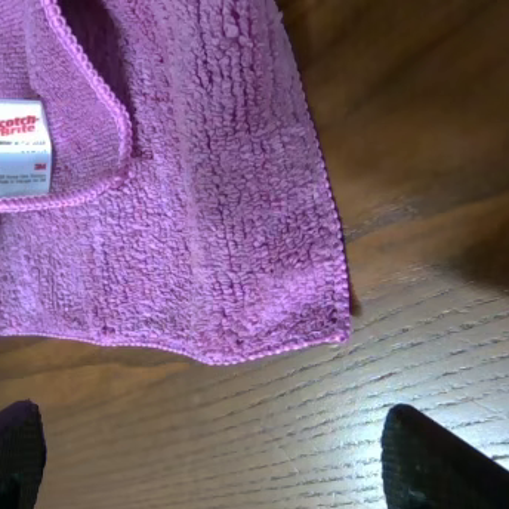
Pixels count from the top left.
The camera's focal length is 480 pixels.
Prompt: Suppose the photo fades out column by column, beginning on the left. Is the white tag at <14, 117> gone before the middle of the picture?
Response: Yes.

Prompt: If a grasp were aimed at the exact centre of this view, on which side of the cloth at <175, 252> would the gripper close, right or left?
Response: Right.

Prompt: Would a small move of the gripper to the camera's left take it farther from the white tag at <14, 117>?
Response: No.

